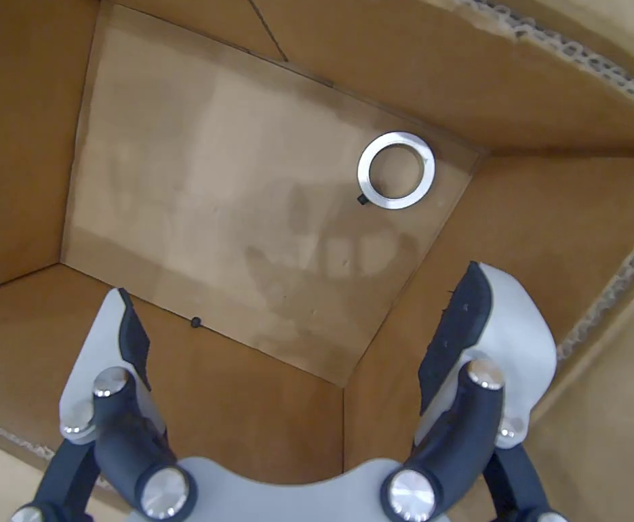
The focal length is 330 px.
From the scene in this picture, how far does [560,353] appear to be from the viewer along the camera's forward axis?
10.2cm

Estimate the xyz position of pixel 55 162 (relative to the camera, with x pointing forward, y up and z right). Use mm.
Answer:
(231, 76, -200)

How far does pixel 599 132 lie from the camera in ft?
0.347

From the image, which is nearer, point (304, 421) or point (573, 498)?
point (573, 498)

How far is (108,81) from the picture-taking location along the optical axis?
227 millimetres

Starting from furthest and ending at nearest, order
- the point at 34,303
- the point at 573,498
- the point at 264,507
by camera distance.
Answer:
1. the point at 34,303
2. the point at 573,498
3. the point at 264,507

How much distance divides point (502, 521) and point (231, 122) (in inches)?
9.83

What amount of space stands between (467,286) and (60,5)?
11.07 inches

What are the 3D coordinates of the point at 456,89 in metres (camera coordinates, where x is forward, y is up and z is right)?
(0.131, 0.069, 0.055)

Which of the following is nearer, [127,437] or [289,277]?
[127,437]

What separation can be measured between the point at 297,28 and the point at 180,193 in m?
0.157

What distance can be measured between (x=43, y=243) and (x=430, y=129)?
312mm

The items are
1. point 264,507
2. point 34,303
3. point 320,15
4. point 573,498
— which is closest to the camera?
point 264,507

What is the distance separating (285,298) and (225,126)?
5.50 inches

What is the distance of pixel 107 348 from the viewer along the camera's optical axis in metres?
0.090

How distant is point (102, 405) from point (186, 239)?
0.199 m

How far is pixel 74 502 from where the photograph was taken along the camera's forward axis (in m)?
0.066

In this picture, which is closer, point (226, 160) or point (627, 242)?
point (627, 242)

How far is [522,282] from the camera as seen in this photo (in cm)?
13.3

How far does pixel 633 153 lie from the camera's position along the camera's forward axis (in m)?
0.104

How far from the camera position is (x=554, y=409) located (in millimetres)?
103

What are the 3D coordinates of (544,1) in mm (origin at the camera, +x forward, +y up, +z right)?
(68, 57, 50)

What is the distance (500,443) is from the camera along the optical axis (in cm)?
7.8
